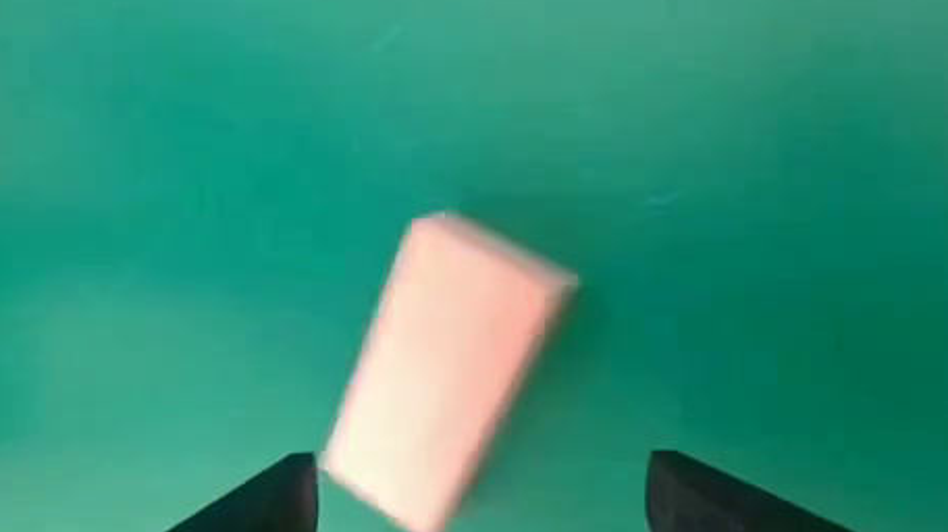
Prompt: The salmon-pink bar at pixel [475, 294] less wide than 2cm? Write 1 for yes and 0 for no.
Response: 0

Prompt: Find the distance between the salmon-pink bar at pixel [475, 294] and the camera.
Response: 13.3cm.

